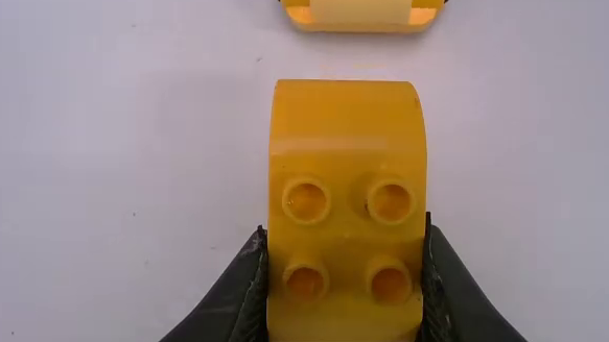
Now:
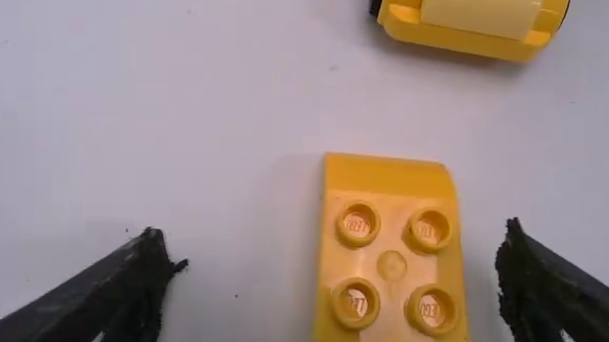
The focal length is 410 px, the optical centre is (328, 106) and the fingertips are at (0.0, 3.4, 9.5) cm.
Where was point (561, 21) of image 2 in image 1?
out of view
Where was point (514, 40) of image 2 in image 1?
[399, 24]
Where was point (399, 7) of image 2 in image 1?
[293, 9]
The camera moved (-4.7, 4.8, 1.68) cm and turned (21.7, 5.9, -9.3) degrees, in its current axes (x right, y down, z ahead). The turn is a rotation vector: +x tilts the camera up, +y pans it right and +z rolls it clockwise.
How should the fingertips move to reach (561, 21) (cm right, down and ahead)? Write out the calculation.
Match in image 1: out of view, so can't triangulate
Depth by eye ≈ 12.5 cm
Right of the camera = (x - centre x) × depth / focal length = (561 - 328) × 12.5 / 410 = 7.1 cm
Down from the camera = (y - centre y) × depth / focal length = (21 - 106) × 12.5 / 410 = -2.6 cm
From the fingertips = (right, down, depth) - fingertips = (7.1, -2.6, 12.5) - (0.0, 3.4, 9.5) = (7.1, -6.0, 3.0) cm
Between the fingers? no
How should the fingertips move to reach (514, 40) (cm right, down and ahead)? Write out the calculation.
Match in image 1: (399, 24)
Lens distortion: small
With the camera's turn undone = (399, 24) rotated by (-21.7, -5.9, 9.3) degrees = (355, 190)
Shift in x = 355 - 514 = -159 px
Pixels from centre = 355 - 328 = 27 px
Depth = (focal length × move right - pixels from centre × move ahead) / shift = (410 × (-4.7) - 27 × 1.68) / (-159) = (-1927 - 45.36) / (-159) = -1972.36 / (-159) = 12.4 cm
Right of the camera = (x - centre x) × depth / focal length = (514 - 328) × 12.4 / 410 = 5.6 cm
Down from the camera = (y - centre y) × depth / focal length = (40 - 106) × 12.4 / 410 = -2.0 cm
From the fingertips = (right, down, depth) - fingertips = (5.6, -2.0, 12.4) - (0.0, 3.4, 9.5) = (5.6, -5.4, 2.9) cm
Between the fingers? no
